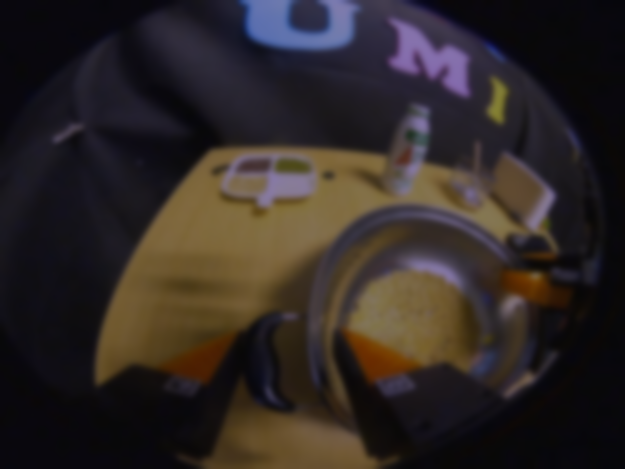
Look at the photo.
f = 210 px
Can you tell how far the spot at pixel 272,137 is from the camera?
51.2 cm
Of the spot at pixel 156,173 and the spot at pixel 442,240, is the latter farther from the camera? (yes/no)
no
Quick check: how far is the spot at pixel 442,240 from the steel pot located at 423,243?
2.8 cm
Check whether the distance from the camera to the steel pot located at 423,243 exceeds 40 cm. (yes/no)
no
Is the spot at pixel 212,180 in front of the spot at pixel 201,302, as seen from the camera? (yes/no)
no
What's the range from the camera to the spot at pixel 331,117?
49.3 cm
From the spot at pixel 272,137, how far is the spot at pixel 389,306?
53.2 cm
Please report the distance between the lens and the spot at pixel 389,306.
20.1 cm
